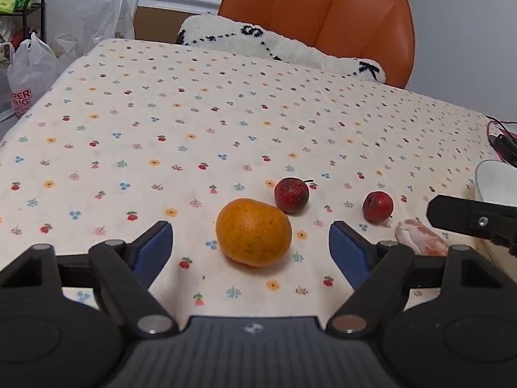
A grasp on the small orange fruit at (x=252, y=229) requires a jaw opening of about 44 mm.
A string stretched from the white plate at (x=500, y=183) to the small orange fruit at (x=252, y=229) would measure 314 mm.
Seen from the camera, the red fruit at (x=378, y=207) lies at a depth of 237 mm.
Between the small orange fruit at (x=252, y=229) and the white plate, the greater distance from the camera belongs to the white plate.
